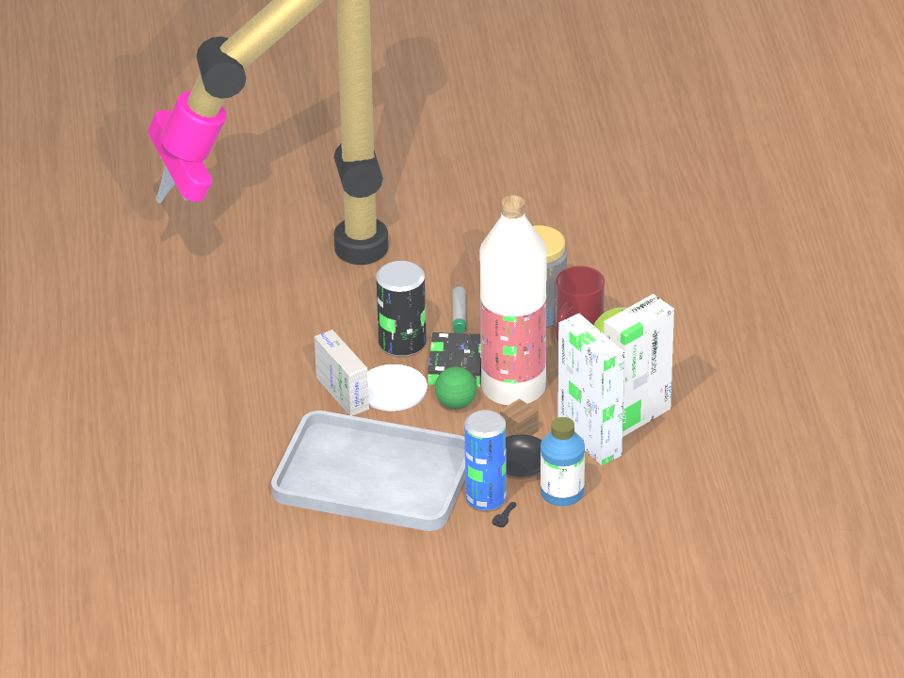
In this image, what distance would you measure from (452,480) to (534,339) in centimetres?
22.4

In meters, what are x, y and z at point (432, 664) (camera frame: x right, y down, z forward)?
(-0.024, 0.403, 4.178)

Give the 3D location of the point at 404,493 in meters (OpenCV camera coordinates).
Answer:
(-0.062, 0.203, 4.418)

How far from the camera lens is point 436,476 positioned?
4.445 meters

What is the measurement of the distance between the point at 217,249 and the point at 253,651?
82.3 cm

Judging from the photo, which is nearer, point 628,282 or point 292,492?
point 292,492

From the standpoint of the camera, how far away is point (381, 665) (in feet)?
13.708

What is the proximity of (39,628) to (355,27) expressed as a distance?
0.933 metres

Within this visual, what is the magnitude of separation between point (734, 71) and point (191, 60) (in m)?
0.835

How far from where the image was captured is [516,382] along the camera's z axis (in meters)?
4.532

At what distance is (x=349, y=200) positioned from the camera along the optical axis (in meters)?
4.748

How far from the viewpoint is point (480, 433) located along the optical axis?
4311 mm

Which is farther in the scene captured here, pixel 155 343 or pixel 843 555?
pixel 155 343

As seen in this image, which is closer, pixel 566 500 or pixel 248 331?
pixel 566 500

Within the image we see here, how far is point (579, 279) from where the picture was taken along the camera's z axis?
4651 millimetres

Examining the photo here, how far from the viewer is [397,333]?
461.1cm

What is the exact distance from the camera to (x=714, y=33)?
5.239 meters
